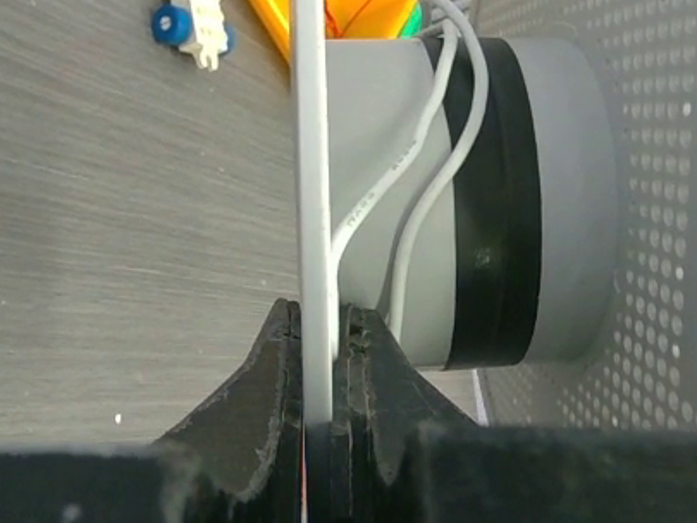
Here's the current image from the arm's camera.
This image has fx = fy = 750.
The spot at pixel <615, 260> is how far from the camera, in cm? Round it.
15 centimetres.
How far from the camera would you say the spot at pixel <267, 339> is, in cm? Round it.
12 centimetres.
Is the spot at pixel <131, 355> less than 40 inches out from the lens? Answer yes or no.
yes
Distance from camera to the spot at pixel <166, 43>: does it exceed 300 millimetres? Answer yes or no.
yes
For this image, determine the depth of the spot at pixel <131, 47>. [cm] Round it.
50 centimetres, roughly.
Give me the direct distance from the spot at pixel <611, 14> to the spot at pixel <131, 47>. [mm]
Best guess: 416 millimetres.
